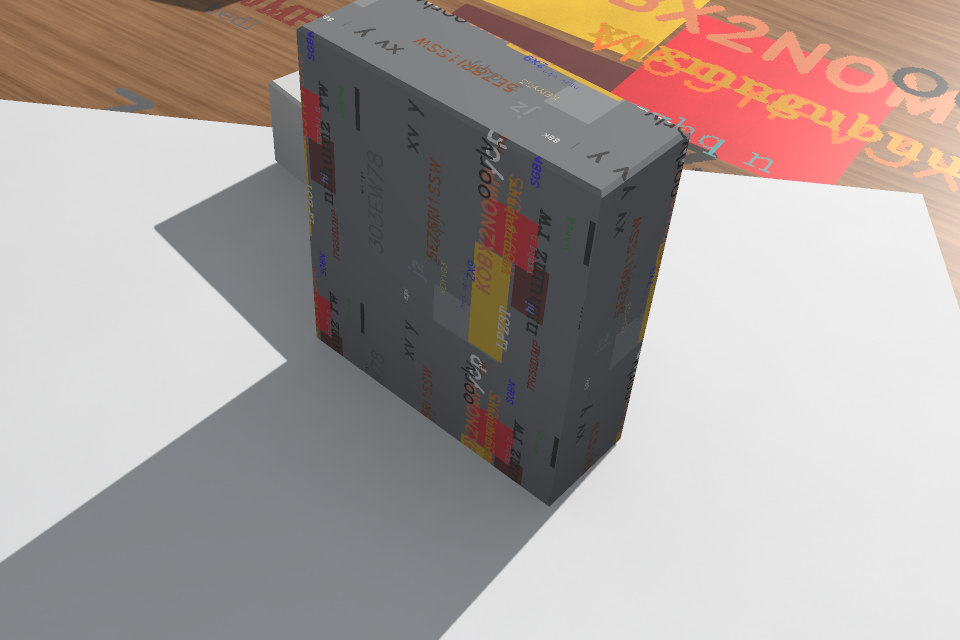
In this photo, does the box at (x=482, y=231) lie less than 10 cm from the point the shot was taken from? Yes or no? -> no
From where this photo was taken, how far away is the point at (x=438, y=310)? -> Estimated at 22.1 cm.
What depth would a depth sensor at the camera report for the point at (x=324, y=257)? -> About 24.1 cm.
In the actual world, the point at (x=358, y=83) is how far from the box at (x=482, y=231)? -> It's about 3.6 cm.
